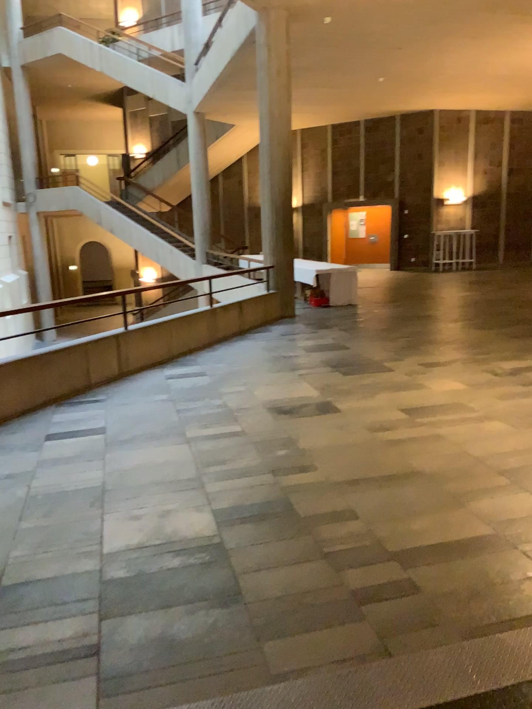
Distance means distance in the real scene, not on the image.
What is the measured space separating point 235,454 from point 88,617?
70.5 inches

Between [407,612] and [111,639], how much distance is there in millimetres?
1189

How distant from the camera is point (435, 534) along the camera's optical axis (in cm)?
298

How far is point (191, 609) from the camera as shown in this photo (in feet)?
8.11

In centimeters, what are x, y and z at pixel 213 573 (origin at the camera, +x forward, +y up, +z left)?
(272, -105, 24)

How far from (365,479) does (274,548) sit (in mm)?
943

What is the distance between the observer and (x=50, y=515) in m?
3.30

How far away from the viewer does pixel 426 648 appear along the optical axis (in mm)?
2191

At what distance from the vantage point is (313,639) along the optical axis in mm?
2268

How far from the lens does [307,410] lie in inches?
196

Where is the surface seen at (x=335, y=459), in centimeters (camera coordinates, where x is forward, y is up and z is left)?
(394, -76, -47)

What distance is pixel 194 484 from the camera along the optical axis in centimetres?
364

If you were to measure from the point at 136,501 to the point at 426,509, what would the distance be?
165 centimetres

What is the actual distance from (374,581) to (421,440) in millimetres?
1779

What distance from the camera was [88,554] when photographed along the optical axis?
2902 mm

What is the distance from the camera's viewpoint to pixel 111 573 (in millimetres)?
2734

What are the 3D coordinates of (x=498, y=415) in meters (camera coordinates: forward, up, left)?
(4.68, -0.55, -1.86)
